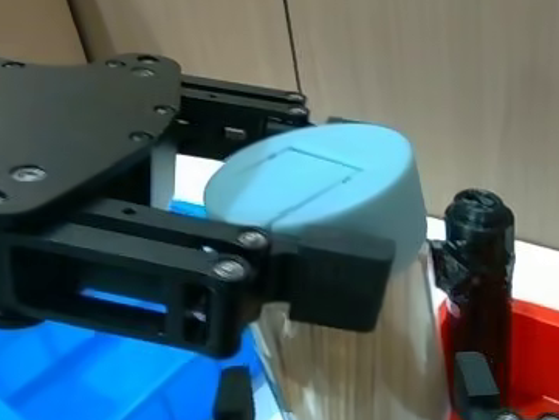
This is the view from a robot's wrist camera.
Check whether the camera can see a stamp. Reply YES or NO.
NO

At what distance from the camera does the cotton swabs at (366, 403) appear? No need to be exact. (Use 'null' if it's out of view.)
~15cm

Find the distance between the point at (394, 127) and the point at (225, 44). No need to be exact.
~23cm

Let me know the depth of the point at (239, 55). No need to be exact.
~69cm

